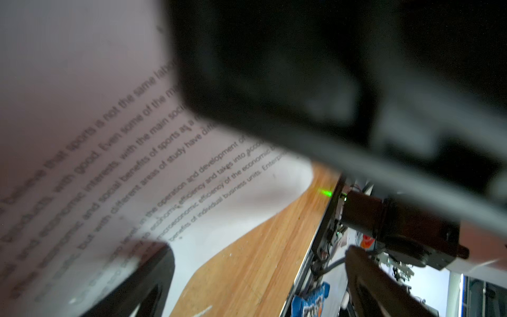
**Question:** With the camera as the reference point, is the green glint near (325, 193) farther or closer than the files near (192, 192)?
(A) farther
(B) closer
**Answer:** A

**Question:** To line up with the green glint near (325, 193), does the gripper go right or left?
(A) left
(B) right
**Answer:** B

**Question:** Does the files near (192, 192) appear to the left or to the right of the green glint near (325, 193) in the frame?
(A) left
(B) right
**Answer:** A

